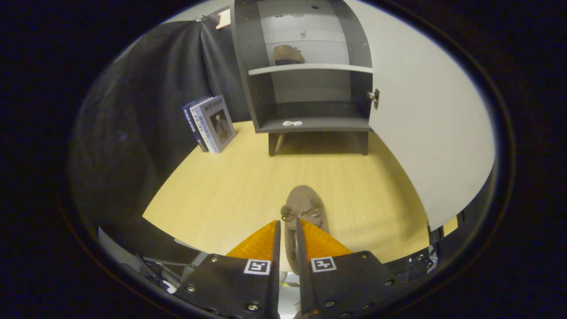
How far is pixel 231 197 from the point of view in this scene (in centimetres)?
37.9

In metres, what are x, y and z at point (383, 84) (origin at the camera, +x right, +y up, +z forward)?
(0.224, 0.214, 0.229)

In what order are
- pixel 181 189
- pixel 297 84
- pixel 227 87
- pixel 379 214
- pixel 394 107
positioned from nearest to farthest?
pixel 394 107 < pixel 379 214 < pixel 181 189 < pixel 297 84 < pixel 227 87

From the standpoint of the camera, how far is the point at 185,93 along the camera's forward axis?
0.609m

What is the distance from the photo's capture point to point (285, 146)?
557 mm

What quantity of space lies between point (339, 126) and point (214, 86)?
0.830 metres

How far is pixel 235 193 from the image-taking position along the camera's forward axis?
0.390 meters

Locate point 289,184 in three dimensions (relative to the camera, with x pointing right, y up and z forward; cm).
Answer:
(0.5, -6.2, 40.5)

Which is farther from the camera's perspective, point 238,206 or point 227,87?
point 227,87

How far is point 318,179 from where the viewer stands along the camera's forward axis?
1.352 feet

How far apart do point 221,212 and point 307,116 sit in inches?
17.14

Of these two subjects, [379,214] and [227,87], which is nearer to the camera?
[379,214]

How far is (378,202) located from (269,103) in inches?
21.50

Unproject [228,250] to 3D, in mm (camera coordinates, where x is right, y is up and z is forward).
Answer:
(-132, -222, 254)

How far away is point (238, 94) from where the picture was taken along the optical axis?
75.9 centimetres

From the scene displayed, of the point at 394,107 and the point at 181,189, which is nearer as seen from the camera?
the point at 394,107

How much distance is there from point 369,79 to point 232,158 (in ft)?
1.881

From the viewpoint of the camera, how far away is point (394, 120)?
0.232 meters

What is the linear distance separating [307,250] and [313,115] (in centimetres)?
47.8

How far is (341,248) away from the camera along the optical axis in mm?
86

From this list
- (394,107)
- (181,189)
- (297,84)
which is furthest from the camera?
(297,84)

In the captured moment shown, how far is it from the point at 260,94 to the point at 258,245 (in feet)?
1.552

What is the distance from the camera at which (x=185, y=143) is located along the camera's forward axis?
28.37 inches
